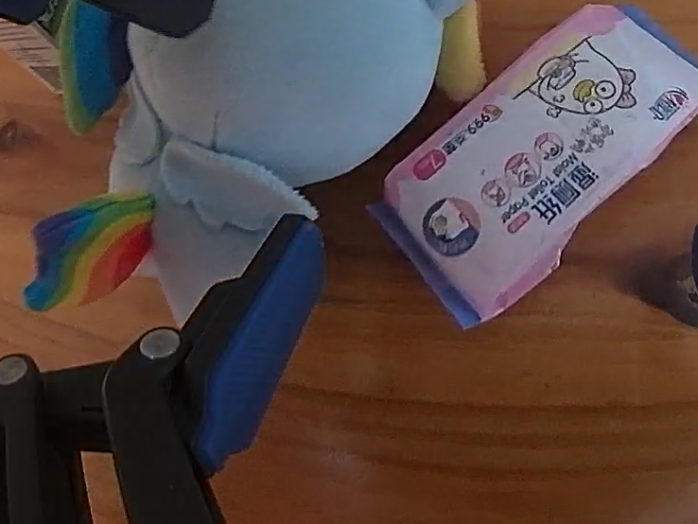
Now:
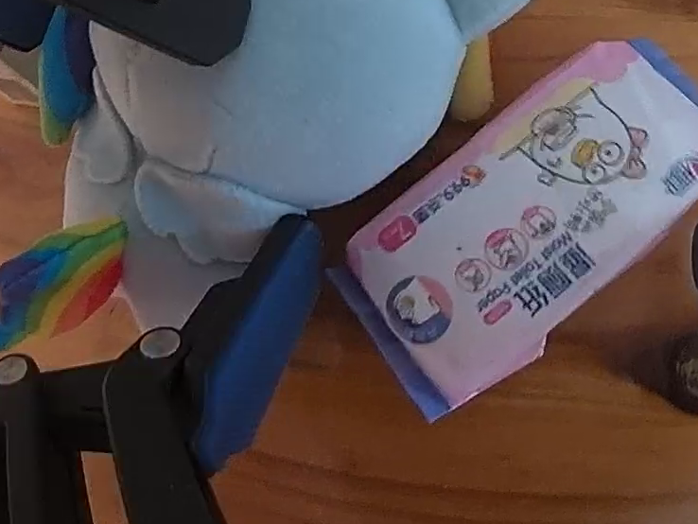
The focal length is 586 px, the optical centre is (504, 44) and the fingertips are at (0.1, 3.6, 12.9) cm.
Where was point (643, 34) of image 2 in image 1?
[628, 1]
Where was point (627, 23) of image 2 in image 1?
out of view
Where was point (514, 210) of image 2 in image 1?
[528, 138]
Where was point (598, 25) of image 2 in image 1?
out of view
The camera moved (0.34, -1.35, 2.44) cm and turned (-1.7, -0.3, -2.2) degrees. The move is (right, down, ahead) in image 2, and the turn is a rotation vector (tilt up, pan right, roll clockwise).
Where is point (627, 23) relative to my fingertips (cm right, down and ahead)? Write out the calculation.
In image 1: out of view, so can't triangulate
Depth ≈ 15.6 cm
Right of the camera = (x - centre x) · depth / focal length = (627 - 504) · 15.6 / 586 = 3.3 cm
Down from the camera = (y - centre y) · depth / focal length = (23 - 44) · 15.6 / 586 = -0.6 cm
Offset = (right, down, depth) - fingertips = (3.3, -0.6, 15.6) - (0.1, 3.6, 12.9) = (3.2, -4.2, 2.7) cm
Between the fingers? no
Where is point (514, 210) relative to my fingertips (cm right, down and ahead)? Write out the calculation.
In image 1: (528, 138)
Lens distortion: small
With the camera's turn undone = (528, 138) rotated by (1.7, 0.3, 2.2) degrees = (528, 121)
Shift in y = 121 - 210 = -89 px
Pixels from centre = 121 - 44 = 77 px
Depth = (focal length · move down - pixels from centre · move ahead) / shift = (586 · (-1.35) - 77 · 2.44) / (-89) = (-791.1 - 187.88) / (-89) = -978.98 / (-89) = 11.0 cm
Right of the camera = (x - centre x) · depth / focal length = (514 - 504) · 11.0 / 586 = 0.2 cm
Down from the camera = (y - centre y) · depth / focal length = (210 - 44) · 11.0 / 586 = 3.1 cm
Offset = (right, down, depth) - fingertips = (0.2, 3.1, 11.0) - (0.1, 3.6, 12.9) = (0.1, -0.5, -1.9) cm
Between the fingers? yes
